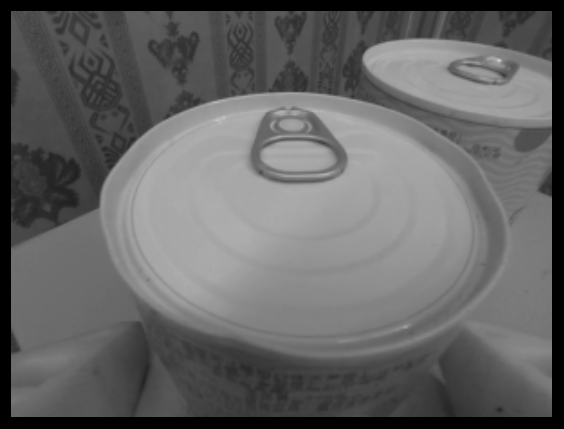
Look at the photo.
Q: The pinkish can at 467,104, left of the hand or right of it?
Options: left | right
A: right
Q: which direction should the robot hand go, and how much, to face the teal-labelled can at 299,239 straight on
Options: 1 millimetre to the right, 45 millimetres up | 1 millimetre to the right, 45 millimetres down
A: 1 millimetre to the right, 45 millimetres up
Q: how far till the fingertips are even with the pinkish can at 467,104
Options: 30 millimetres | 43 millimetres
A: 30 millimetres
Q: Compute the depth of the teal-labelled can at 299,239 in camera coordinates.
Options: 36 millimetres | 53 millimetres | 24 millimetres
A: 53 millimetres
